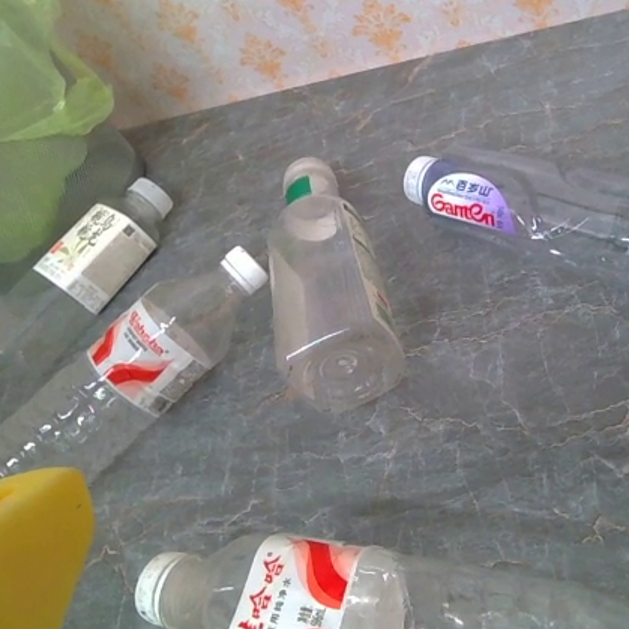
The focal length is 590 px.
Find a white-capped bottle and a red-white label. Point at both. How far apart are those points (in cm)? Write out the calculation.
White-capped bottle: pixel (168, 340), depth: about 37.1 cm
Red-white label: pixel (144, 364), depth: about 36.7 cm
Gap in the image plane: about 2.0 cm
Depth gap = 37.1 - 36.7 = 0.4 cm
Straight-line distance = sqrt(gap in the image plane^2 + depth gap^2) = sqrt(2.0^2 + 0.4^2) = 2.0 cm
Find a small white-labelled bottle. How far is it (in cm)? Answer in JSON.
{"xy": [338, 349], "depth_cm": 29.9}
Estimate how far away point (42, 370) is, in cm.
49.9
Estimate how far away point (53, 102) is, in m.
0.51
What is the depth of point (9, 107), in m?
0.48
